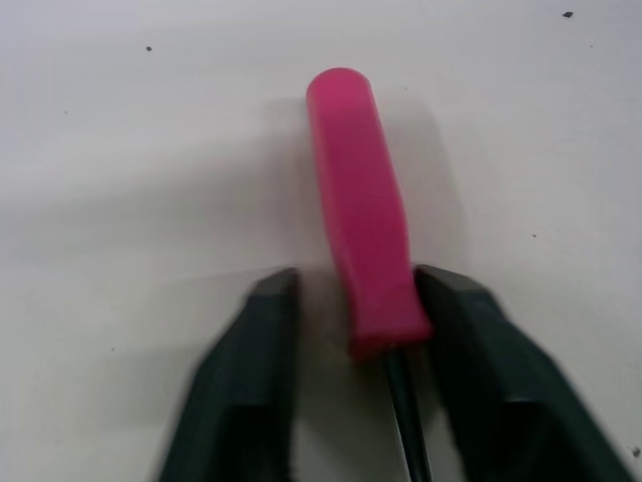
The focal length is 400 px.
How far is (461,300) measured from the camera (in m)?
0.08

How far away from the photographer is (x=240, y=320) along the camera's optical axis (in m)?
0.07

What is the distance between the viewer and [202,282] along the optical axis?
10.5 cm

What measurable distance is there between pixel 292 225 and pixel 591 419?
0.08 metres

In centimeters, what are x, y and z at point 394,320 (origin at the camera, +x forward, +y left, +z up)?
(8.5, -1.5, -1.7)

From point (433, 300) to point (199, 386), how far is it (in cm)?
5.0

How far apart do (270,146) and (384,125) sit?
3.6 centimetres

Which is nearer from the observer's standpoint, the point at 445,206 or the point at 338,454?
the point at 338,454

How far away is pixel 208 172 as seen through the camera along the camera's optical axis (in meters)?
0.12

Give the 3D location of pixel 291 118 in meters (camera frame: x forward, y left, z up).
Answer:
(0.125, 0.010, 0.039)

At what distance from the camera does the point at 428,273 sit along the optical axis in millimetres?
90

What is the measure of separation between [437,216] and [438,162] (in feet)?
0.06

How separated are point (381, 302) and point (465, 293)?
0.059ft

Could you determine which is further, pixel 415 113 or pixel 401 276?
pixel 415 113

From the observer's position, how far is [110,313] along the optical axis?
0.10m

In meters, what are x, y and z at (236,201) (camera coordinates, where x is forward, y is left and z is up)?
(0.114, 0.025, 0.012)

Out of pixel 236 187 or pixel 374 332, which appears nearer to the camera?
pixel 374 332

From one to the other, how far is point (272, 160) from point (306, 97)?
0.070 ft

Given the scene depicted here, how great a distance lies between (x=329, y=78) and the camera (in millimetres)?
115

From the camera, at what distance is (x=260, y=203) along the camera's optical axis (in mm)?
114

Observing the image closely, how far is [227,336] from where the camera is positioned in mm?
71
